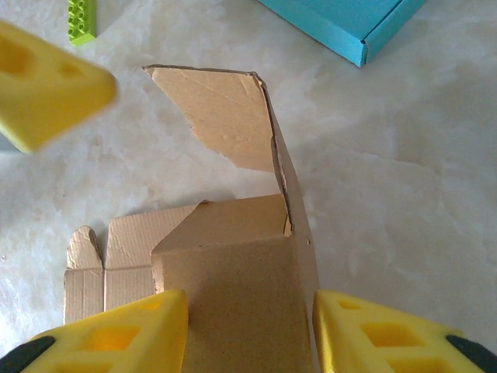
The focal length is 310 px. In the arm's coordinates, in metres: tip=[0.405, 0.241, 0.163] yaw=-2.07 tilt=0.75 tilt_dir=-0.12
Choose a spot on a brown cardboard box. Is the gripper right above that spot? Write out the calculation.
Brown cardboard box: pixel (238, 254)
Spot straight below the gripper: (250, 305)
Offset right in the picture ~ -0.001 m
Offset up in the picture ~ 0.015 m
Picture right, in the arm's axes = (cos(yaw), sin(yaw)) = (cos(-2.07), sin(-2.07)) = (-0.479, -0.878)
Picture up, in the arm's axes = (-sin(yaw), cos(yaw)) = (0.878, -0.479)
Move = offset right * picture right + offset up * picture up = -0.001 * (-0.479, -0.878) + 0.015 * (0.878, -0.479) = (0.014, -0.006) m
Goal = tip + move = (0.405, 0.241) + (0.014, -0.006) = (0.419, 0.235) m
Length of the move = sqrt(0.014**2 + (-0.006)**2) = 0.015 m
Lined up (within 0.02 m)? 0.015 < 0.02, so yes
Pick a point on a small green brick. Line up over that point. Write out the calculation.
Small green brick: pixel (81, 31)
Spot straight below the gripper: (250, 305)
Offset right in the picture ~ -0.247 m
Offset up in the picture ~ 0.274 m
Picture right, in the arm's axes = (cos(yaw), sin(yaw)) = (cos(-2.07), sin(-2.07)) = (-0.479, -0.878)
Picture up, in the arm's axes = (-sin(yaw), cos(yaw)) = (0.878, -0.479)
Move = offset right * picture right + offset up * picture up = -0.247 * (-0.479, -0.878) + 0.274 * (0.878, -0.479) = (0.359, 0.086) m
Goal = tip + move = (0.405, 0.241) + (0.359, 0.086) = (0.764, 0.327) m
Length of the move = sqrt(0.359**2 + 0.086**2) = 0.369 m
Lined up to begin with (within 0.02 m)? 0.369 >= 0.02, so no
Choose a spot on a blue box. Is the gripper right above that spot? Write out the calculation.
Blue box: pixel (354, 27)
Spot straight below the gripper: (250, 305)
Offset right in the picture ~ 0.045 m
Offset up in the picture ~ 0.181 m
Picture right, in the arm's axes = (cos(yaw), sin(yaw)) = (cos(-2.07), sin(-2.07)) = (-0.479, -0.878)
Picture up, in the arm's axes = (-sin(yaw), cos(yaw)) = (0.878, -0.479)
Move = offset right * picture right + offset up * picture up = 0.045 * (-0.479, -0.878) + 0.181 * (0.878, -0.479) = (0.137, -0.126) m
Goal = tip + move = (0.405, 0.241) + (0.137, -0.126) = (0.542, 0.115) m
Length of the move = sqrt(0.137**2 + (-0.126)**2) = 0.186 m
Lined up (within 0.02 m)? 0.186 >= 0.02, so no
